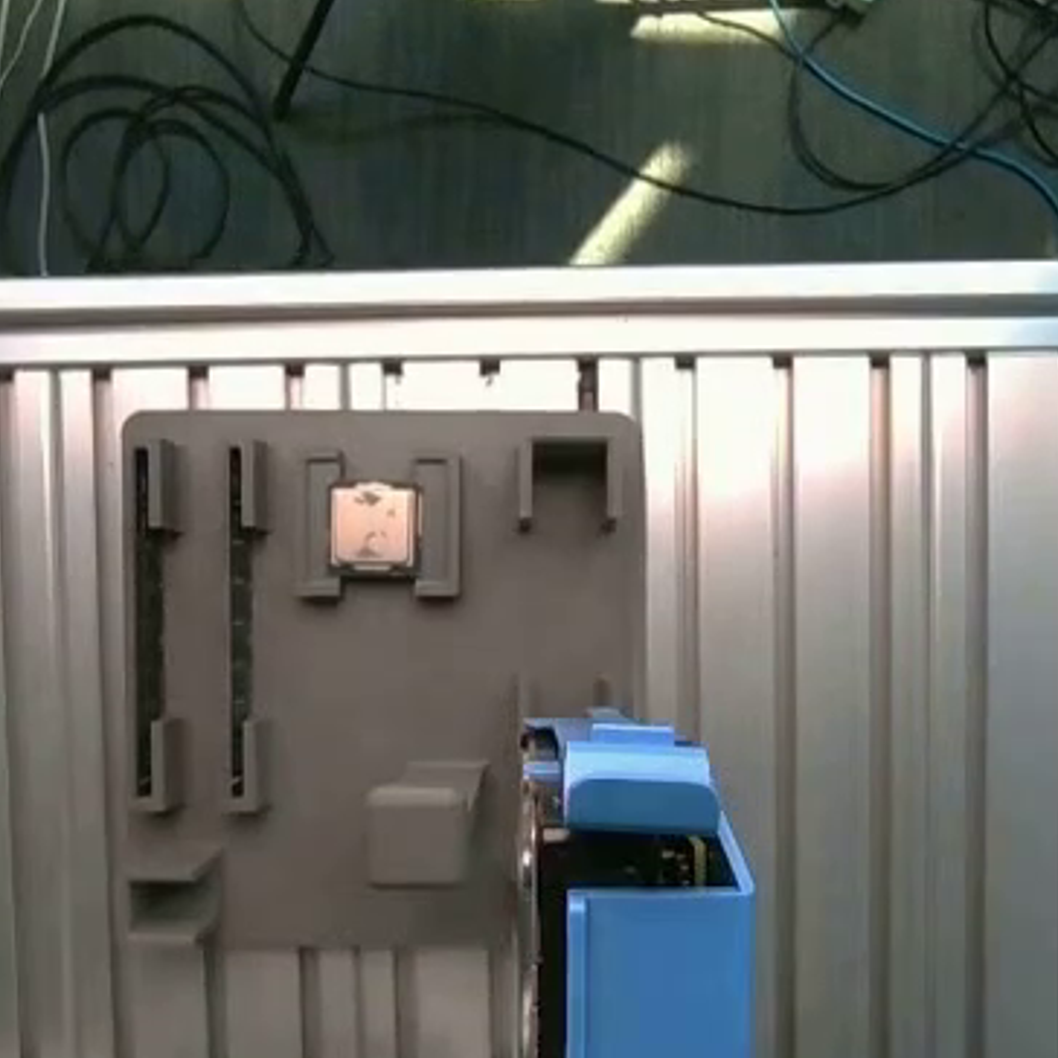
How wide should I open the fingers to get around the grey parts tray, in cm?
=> Around 20 cm
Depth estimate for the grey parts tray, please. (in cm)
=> Around 46 cm
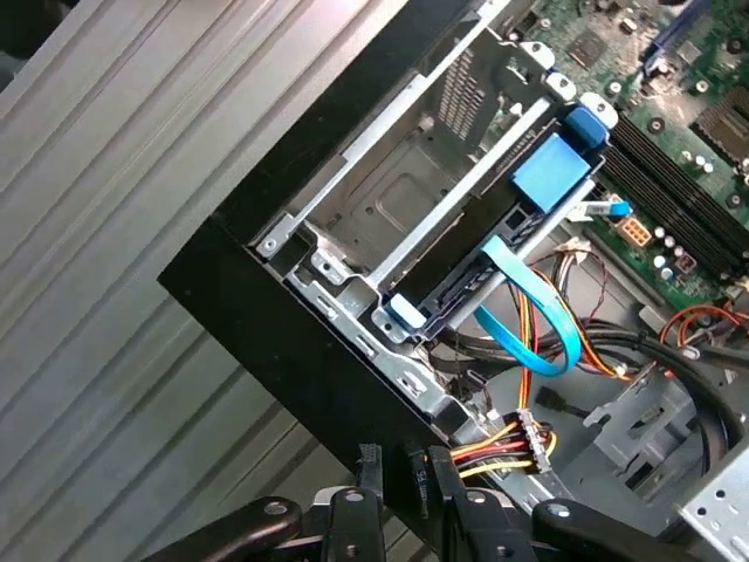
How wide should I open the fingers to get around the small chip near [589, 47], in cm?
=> Around 2 cm
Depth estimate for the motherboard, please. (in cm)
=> Around 32 cm
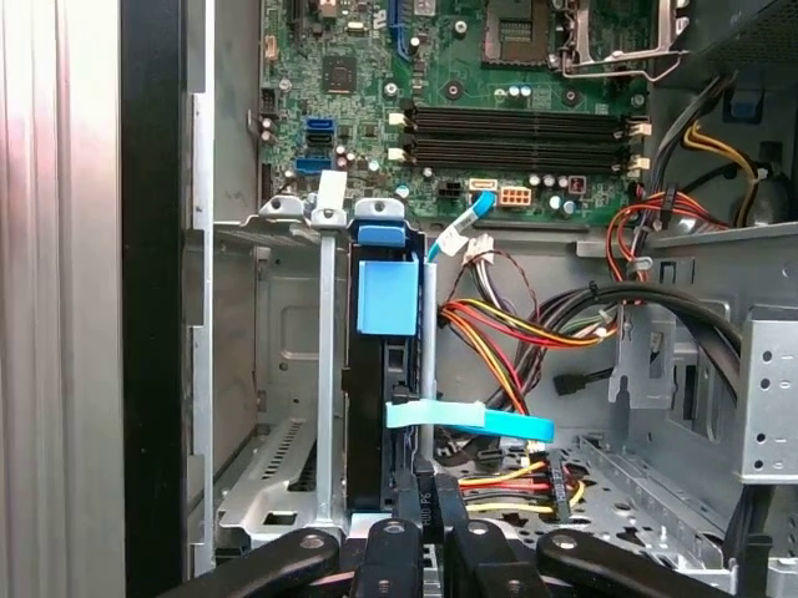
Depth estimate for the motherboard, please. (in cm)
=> Around 31 cm
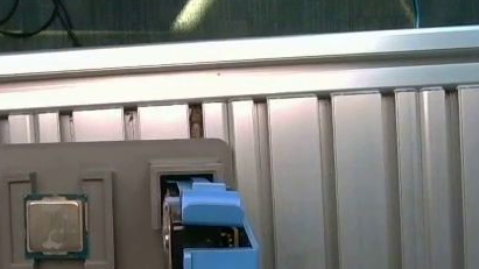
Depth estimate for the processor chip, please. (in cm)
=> Around 26 cm
